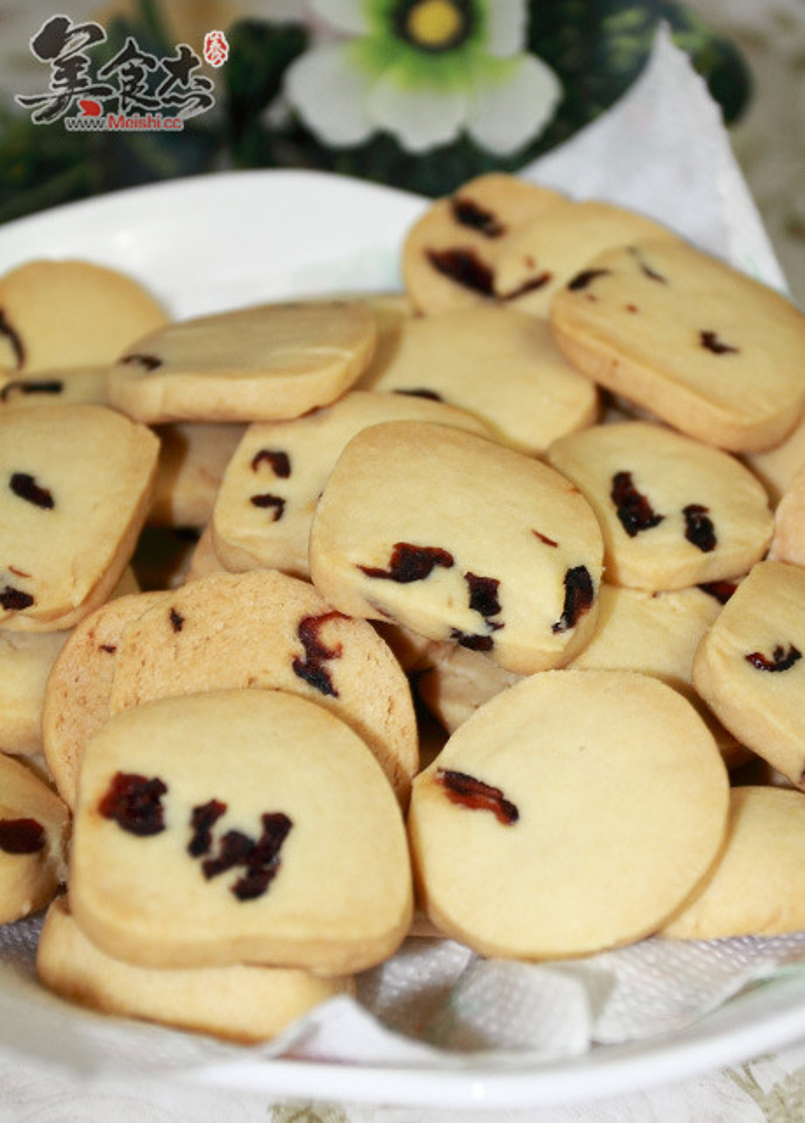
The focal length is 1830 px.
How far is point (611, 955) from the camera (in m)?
0.267
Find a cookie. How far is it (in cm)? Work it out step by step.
Pixel: (238, 838)
Edge pixels: (77, 807), (406, 870)
Span in pixels = sqrt((406 - 77)**2 + (870 - 807)**2) = 335 px
True span ~ 4.7 cm
Distance = focal length * true span / span in pixels = 1830 * 4.7 / 335 = 25.7 cm
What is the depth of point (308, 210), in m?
0.409
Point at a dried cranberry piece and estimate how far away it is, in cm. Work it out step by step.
Pixel: (410, 564)
Edge pixels: (361, 571), (452, 555)
Span in pixels = sqrt((452 - 361)**2 + (571 - 555)**2) = 92 px
True span ~ 1.4 cm
Distance = focal length * true span / span in pixels = 1830 * 1.4 / 92 = 27.8 cm
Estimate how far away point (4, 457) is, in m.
0.311
